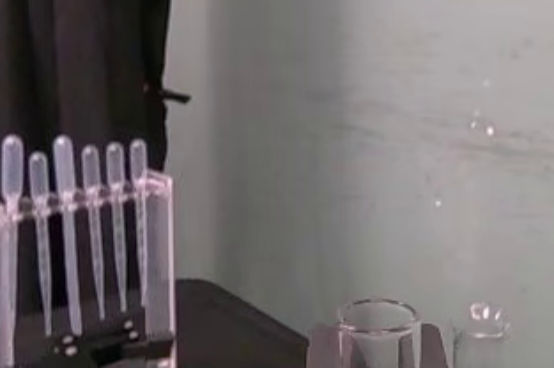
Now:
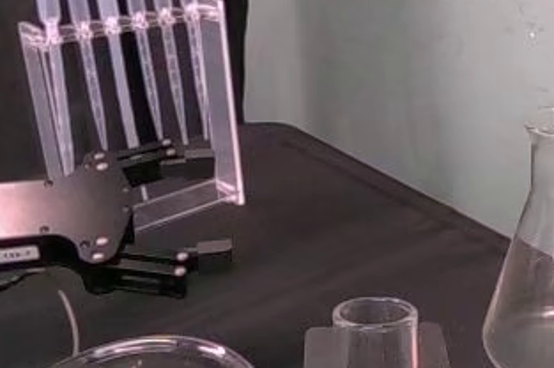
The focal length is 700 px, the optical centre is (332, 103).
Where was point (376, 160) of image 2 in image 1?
[284, 310]
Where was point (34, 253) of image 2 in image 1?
out of view
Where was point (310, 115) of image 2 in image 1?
[220, 260]
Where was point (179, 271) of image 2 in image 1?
out of view
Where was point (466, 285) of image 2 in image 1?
out of view
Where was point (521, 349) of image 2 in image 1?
out of view
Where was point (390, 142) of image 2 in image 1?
[299, 293]
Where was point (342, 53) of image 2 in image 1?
[256, 204]
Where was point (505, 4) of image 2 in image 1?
[414, 174]
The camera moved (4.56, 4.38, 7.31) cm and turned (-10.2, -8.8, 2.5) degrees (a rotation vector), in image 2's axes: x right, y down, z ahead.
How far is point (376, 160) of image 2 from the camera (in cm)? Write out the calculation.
In image 1: (284, 310)
Lens distortion: small
Without the rotation = (284, 310) rotated by (10.2, 8.8, -2.5) degrees = (398, 180)
Parallax in x = 398 - 376 = 22 px
Pixels from centre = 398 - 332 = 66 px
Depth = (focal length * move right - pixels from centre * move ahead) / parallax = (700 * 4.56 - 66 * 7.31) / 22 = (3192 - 482.46) / 22 = 2709.54 / 22 = 123.2 cm
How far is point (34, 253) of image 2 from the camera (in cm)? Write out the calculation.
In image 1: out of view, so can't triangulate
Depth ~ 36.6 cm
